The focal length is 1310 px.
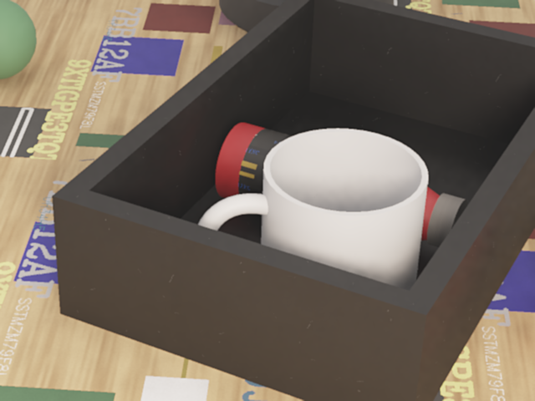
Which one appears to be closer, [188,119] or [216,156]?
[188,119]

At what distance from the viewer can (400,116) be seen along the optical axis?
883mm

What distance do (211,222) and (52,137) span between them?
231 millimetres

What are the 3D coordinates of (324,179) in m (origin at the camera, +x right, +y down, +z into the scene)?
(0.031, -0.012, 0.710)

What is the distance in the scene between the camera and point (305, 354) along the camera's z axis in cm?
63.1

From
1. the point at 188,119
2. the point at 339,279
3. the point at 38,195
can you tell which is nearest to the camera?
the point at 339,279

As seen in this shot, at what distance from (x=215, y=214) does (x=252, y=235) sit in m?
0.11

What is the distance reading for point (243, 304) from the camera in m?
0.63

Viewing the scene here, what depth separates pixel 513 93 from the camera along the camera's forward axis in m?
0.84

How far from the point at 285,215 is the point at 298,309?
0.05 meters

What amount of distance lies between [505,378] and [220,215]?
0.17 m

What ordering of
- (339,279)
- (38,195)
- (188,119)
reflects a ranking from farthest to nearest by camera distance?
(38,195) > (188,119) > (339,279)

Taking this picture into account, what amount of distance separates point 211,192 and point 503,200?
0.650ft

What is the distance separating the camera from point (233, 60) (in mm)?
787

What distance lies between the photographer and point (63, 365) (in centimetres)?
66.3

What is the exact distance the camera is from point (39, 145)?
842 millimetres

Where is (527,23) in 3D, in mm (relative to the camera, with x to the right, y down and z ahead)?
(202, -137, 1018)

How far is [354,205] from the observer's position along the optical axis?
28.32 inches

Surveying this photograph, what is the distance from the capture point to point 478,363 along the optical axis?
67.4 centimetres

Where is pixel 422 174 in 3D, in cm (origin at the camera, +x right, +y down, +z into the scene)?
(7.8, -1.3, 66.2)

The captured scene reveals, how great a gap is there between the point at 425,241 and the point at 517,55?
0.479ft

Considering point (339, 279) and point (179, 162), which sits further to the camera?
point (179, 162)

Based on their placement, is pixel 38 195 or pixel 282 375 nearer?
pixel 282 375
